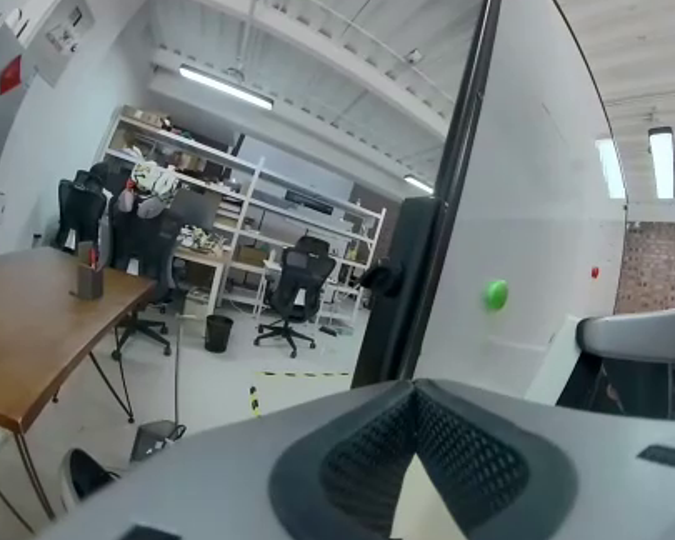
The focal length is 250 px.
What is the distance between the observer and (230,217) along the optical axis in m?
3.762

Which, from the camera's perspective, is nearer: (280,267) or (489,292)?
(489,292)

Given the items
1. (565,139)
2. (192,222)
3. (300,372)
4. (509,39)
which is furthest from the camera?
(192,222)

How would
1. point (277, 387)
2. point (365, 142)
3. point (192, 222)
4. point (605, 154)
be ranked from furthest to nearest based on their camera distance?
point (365, 142) > point (192, 222) > point (277, 387) > point (605, 154)

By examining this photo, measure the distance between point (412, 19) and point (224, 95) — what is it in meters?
3.488

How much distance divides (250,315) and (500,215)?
392.6 cm

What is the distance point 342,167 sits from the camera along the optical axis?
15.678 ft

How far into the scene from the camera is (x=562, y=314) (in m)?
0.355

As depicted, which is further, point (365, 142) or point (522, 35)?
point (365, 142)

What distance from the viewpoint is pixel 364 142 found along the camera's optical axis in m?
4.471

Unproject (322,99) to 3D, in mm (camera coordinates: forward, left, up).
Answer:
(3468, 365, 2571)

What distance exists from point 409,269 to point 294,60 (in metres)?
3.732

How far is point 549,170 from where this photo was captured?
0.269 m

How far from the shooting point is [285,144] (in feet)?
14.253

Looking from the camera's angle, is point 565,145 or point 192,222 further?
point 192,222

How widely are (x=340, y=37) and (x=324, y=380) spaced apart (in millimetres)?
3568

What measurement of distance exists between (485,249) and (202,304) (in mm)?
3387

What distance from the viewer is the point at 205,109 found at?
12.413ft

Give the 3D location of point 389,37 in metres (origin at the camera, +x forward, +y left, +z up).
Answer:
(1.853, -0.332, 2.239)

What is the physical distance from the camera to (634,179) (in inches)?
69.28

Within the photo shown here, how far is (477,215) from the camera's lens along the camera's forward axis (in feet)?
0.697

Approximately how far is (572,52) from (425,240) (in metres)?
0.683

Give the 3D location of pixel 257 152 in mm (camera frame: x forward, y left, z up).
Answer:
(5586, 1926, 2608)
